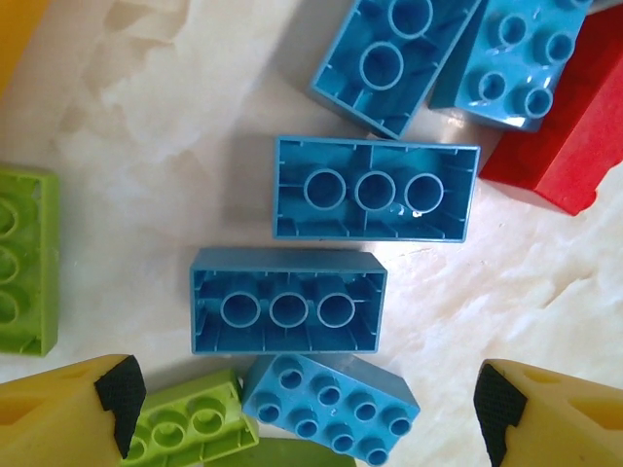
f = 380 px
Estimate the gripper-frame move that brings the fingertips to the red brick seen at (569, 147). right 7.9 cm / up 4.6 cm / forward 4.6 cm
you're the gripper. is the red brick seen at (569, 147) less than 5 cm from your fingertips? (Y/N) N
